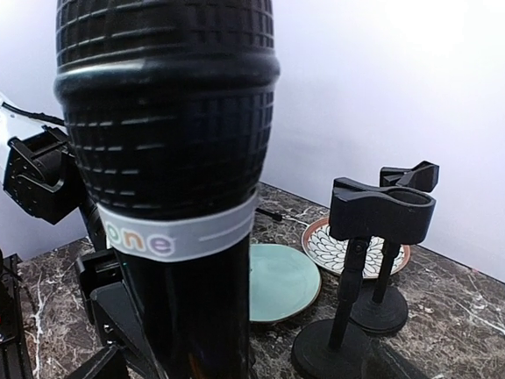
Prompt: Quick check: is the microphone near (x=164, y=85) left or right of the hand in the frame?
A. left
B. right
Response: A

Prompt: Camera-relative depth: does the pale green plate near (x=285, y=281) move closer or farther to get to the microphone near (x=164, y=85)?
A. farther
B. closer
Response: B

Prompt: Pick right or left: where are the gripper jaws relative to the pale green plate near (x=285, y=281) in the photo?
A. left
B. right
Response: A

